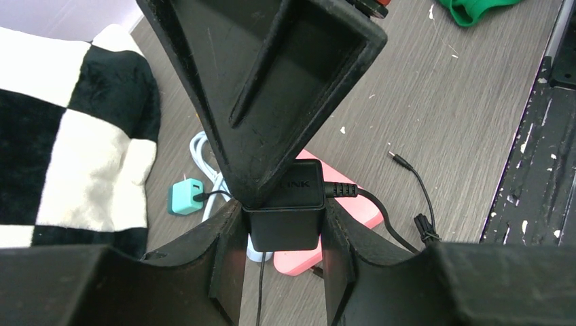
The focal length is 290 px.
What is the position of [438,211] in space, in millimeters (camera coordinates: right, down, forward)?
(171, 53, 330)

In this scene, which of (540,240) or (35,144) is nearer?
(540,240)

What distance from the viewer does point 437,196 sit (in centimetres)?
33.7

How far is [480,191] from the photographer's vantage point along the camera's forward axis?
1.073 feet

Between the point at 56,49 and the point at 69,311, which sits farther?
the point at 56,49

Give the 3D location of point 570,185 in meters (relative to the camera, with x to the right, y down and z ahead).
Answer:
(0.298, 0.021, 0.306)

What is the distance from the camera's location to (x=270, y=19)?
0.08 m

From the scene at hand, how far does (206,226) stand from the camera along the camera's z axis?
98 millimetres

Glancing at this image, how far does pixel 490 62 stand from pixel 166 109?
1.607 feet

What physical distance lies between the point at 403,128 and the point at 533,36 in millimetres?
211

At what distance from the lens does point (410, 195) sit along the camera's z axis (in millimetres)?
345

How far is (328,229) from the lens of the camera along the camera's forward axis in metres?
0.10

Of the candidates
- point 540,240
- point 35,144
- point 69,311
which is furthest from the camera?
point 35,144

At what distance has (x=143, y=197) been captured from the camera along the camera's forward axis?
1.419 feet

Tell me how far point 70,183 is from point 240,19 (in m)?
0.36

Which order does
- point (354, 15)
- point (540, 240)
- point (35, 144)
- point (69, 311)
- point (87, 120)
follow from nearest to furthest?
point (69, 311), point (354, 15), point (540, 240), point (35, 144), point (87, 120)

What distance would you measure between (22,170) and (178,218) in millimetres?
180

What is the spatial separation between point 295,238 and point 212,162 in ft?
1.06

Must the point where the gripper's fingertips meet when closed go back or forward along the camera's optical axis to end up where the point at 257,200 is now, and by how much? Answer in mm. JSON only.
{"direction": "back", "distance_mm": 35}

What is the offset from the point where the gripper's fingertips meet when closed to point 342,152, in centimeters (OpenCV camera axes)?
(7.4, -3.4, 23.8)

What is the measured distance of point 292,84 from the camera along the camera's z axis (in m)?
0.09

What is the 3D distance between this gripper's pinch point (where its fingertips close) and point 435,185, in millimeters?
260

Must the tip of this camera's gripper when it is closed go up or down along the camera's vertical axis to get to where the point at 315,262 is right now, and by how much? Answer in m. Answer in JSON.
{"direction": "down", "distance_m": 0.091}

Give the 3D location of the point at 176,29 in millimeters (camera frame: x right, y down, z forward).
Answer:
(-32, -39, 84)

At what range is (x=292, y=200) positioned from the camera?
11.8cm

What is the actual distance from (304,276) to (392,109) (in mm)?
243

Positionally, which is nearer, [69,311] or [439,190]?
[69,311]
